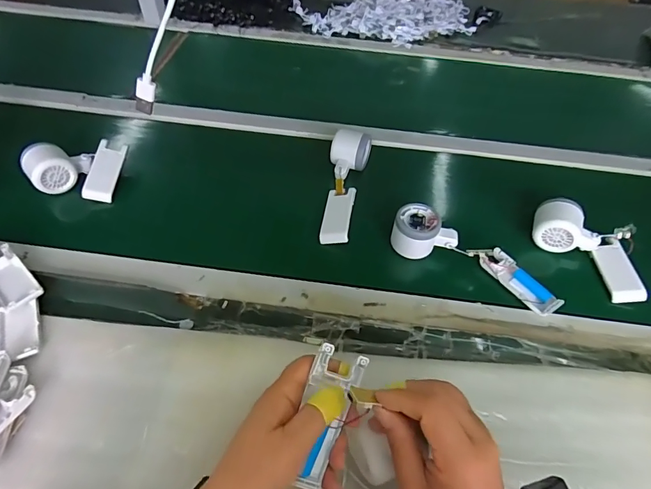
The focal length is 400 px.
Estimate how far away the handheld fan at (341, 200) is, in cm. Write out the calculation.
Opposite edges: (355, 130), (326, 244)
Real span ≈ 17.3 cm
Span in pixels = √((355 − 326)² + (244 − 130)²) = 118 px
Distance = focal length × real span ÷ span in pixels = 400 × 17.3 ÷ 118 = 58.6 cm
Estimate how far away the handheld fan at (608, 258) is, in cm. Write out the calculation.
Opposite edges: (535, 211), (647, 296)
Real span ≈ 19.1 cm
Span in pixels = √((647 − 535)² + (296 − 211)²) = 141 px
Distance = focal length × real span ÷ span in pixels = 400 × 19.1 ÷ 141 = 54.2 cm
